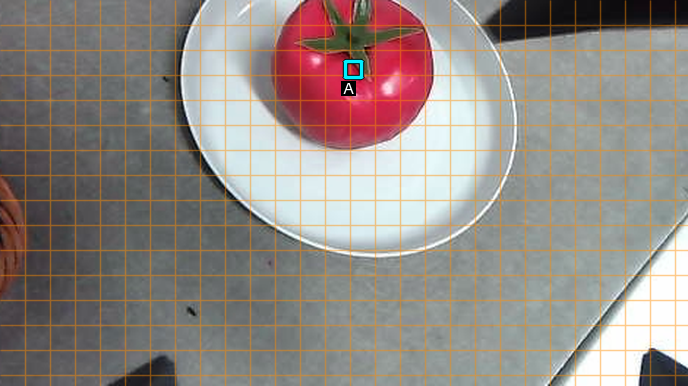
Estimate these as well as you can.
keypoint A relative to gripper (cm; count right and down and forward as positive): -2.7, -2.5, 20.6
